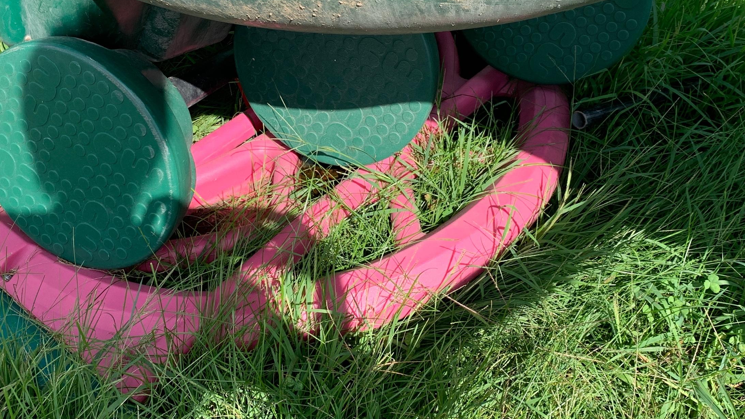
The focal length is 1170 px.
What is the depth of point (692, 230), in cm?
132.8
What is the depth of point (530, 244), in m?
1.350
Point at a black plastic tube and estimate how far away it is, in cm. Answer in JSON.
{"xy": [628, 102], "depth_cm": 148.3}
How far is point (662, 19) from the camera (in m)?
1.576
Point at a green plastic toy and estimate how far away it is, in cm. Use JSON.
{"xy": [84, 149], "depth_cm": 124.3}
